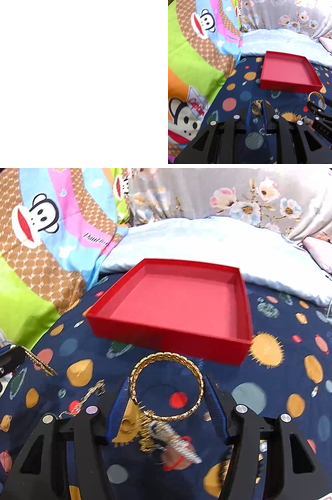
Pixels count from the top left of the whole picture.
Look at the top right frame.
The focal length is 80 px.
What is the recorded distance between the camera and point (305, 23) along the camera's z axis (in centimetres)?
66.8

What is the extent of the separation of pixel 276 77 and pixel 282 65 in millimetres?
110

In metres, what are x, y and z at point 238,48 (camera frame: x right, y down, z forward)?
(-0.075, -0.211, 0.458)

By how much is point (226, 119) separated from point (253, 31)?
1003 mm

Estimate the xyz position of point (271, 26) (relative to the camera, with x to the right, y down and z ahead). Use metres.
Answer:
(0.295, -0.829, 0.913)

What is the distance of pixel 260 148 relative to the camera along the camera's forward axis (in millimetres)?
139

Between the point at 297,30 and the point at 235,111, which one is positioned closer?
the point at 235,111

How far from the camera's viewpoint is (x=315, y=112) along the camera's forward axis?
0.104 meters

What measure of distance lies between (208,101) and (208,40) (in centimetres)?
29.9

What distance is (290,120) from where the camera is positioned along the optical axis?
184 millimetres

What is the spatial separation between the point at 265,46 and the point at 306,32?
0.980 meters

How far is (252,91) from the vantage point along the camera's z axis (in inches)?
10.85

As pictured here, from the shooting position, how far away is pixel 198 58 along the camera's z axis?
246mm

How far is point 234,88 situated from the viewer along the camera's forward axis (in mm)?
292

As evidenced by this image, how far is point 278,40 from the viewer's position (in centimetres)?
60.4

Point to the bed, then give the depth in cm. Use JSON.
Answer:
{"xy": [287, 41], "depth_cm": 59.1}

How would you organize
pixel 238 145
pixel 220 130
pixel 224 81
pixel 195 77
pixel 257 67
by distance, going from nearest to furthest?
pixel 220 130 < pixel 238 145 < pixel 195 77 < pixel 224 81 < pixel 257 67

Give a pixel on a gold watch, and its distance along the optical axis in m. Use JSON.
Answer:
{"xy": [256, 109], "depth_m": 0.115}

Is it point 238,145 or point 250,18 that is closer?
point 238,145
